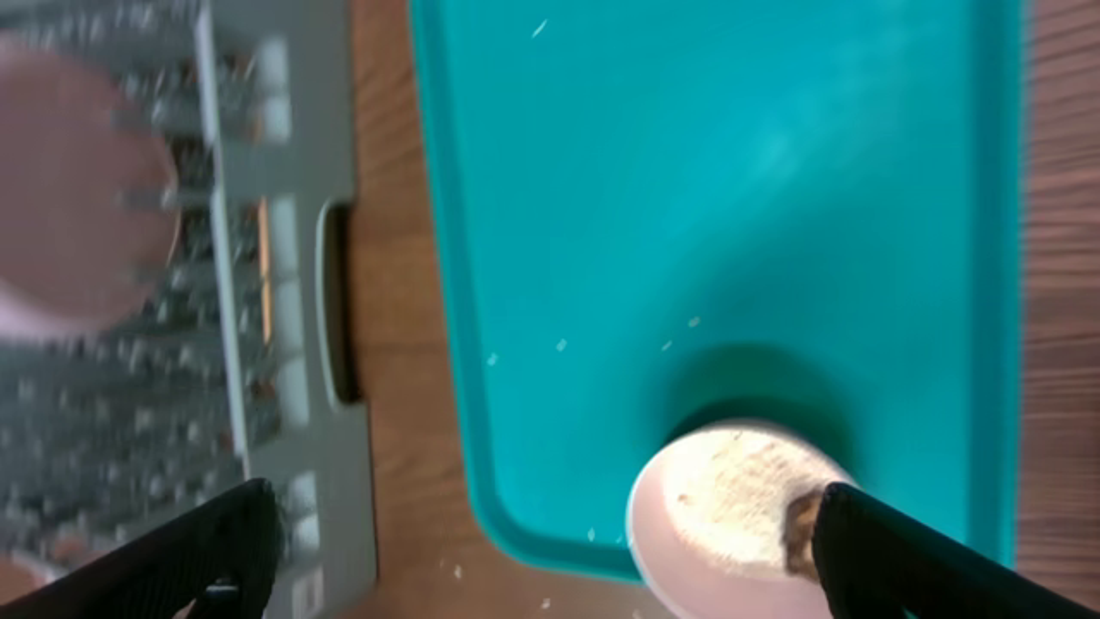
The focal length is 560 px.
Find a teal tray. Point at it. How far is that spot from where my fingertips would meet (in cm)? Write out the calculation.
Where the fingertips would meet: at (543, 511), depth: about 9.5 cm
Teal tray: at (724, 165), depth: about 30.2 cm
Forward = object depth - fingertip depth = 30.2 - 9.5 = 20.7 cm
Right of the fingertips: about 9.7 cm
Down from the fingertips: about -11.1 cm
Straight-line distance = sqrt(forward^2 + right^2 + down^2) = sqrt(20.7^2 + 9.7^2 + (-11.1)^2) = 25.4 cm
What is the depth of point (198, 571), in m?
0.074
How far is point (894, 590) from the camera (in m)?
0.074
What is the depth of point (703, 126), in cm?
30.3
